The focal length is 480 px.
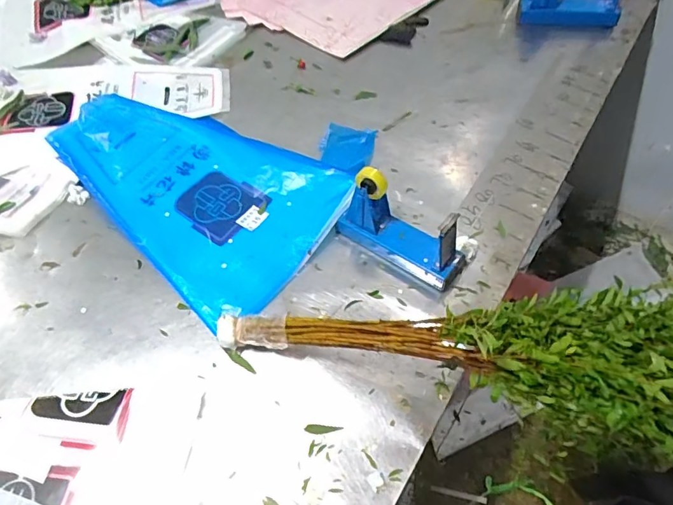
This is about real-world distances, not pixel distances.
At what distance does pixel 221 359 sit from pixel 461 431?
0.90 meters

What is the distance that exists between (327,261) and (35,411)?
0.45 m

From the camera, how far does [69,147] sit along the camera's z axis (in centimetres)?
89.2

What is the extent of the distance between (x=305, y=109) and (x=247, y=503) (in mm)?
685

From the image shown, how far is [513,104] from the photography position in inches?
36.07

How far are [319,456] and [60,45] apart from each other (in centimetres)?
107.7

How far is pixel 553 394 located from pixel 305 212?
46.2 centimetres

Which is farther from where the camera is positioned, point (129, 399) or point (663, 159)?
point (663, 159)

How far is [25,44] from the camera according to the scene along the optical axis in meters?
1.09

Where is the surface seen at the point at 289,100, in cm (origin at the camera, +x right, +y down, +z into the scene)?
(-9.3, -30.2, 94.8)

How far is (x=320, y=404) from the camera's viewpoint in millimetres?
623

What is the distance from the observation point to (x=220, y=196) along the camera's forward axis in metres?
0.81

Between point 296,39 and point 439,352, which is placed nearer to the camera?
point 439,352

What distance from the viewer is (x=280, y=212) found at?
79.2 centimetres

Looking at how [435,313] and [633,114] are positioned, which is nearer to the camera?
[435,313]

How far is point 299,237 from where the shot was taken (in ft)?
2.49

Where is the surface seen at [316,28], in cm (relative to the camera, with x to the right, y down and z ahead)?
(-4.5, -50.1, 106.7)

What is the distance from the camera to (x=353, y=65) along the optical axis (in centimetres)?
99.1

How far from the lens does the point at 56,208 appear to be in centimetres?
83.2

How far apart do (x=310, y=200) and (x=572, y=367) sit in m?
0.48

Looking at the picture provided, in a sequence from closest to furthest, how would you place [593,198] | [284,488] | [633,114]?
[284,488] < [633,114] < [593,198]

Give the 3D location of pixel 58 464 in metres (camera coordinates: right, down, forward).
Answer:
(-0.341, 0.260, 0.584)

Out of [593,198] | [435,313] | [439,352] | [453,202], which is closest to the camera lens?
[439,352]
